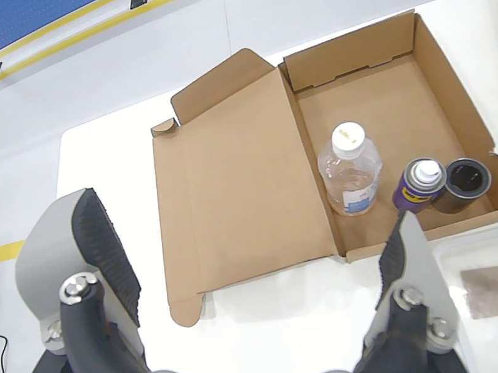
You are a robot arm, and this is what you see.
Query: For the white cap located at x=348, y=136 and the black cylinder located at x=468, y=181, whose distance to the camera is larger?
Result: Looks like the black cylinder.
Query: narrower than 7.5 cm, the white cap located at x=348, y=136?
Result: yes
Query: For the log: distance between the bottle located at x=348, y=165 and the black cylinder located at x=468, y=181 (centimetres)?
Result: They're about 16.9 cm apart.
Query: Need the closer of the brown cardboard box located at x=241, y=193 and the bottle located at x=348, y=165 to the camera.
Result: The bottle is closest.
